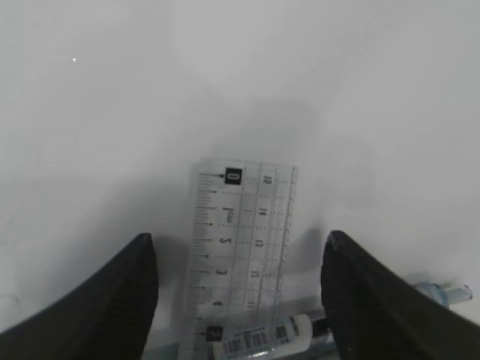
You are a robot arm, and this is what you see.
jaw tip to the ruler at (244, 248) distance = 0.4 cm
